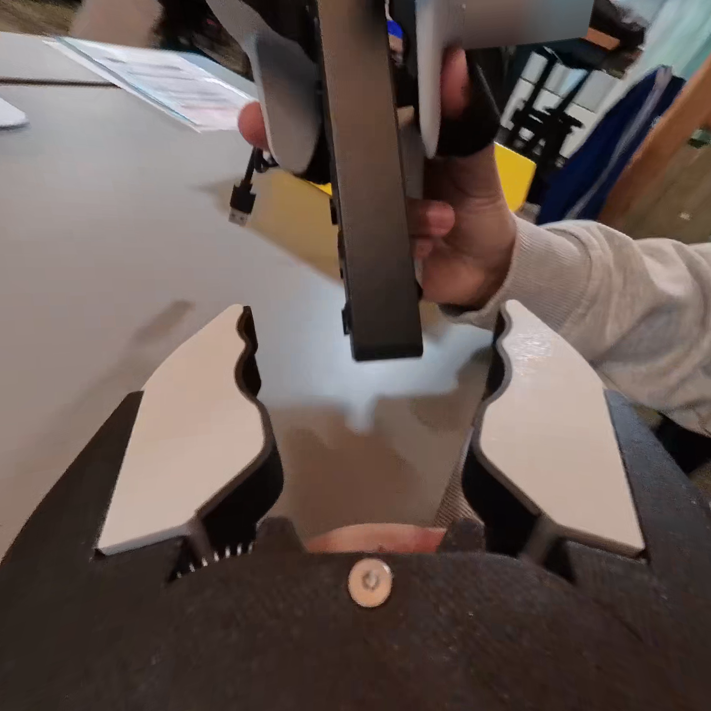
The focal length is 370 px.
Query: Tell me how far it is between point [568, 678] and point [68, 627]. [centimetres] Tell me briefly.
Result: 6.4 cm or so.
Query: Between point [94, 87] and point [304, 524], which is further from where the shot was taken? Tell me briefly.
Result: The farther one is point [94, 87].
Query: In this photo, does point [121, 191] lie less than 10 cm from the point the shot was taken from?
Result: No.
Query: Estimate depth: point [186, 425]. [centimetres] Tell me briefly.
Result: It's about 8.2 cm away.
